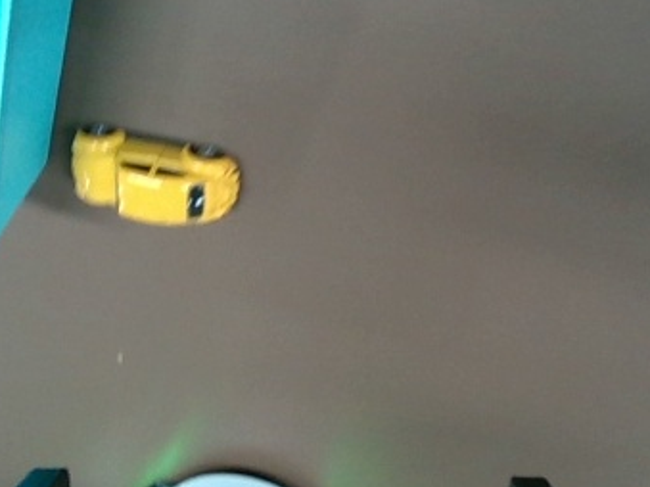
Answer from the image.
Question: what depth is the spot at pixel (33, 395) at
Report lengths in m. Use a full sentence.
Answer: The depth of the spot at pixel (33, 395) is 0.625 meters.

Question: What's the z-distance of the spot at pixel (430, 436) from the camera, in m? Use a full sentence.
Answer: Measured from the camera, the spot at pixel (430, 436) is 0.590 meters away.

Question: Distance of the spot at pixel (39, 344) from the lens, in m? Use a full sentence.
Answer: The spot at pixel (39, 344) has a depth from the camera of 0.589 meters.

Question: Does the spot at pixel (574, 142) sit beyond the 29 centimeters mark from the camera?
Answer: yes

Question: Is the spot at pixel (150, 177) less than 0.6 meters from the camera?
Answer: yes

